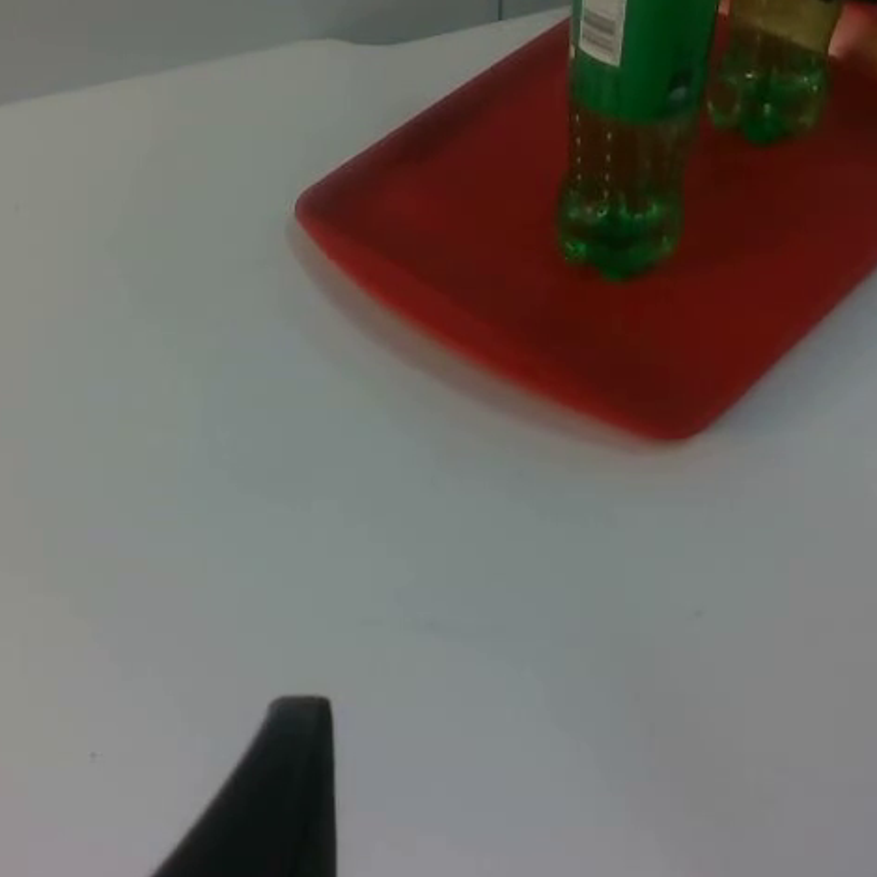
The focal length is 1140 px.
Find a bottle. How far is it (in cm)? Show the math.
Location: (640, 41)
Edges: (569, 127), (692, 136)
Apparent size = sqrt((692 - 569)^2 + (136 - 127)^2) = 123 px
Real size ≈ 5.5 cm
Distance from the camera = focal length * real size / apparent size = 1140 * 5.5 / 123 = 51.0 cm
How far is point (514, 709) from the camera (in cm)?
43.2
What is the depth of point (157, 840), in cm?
40.8
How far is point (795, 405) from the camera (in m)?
0.523
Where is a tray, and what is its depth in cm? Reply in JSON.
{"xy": [437, 219], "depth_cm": 62.1}
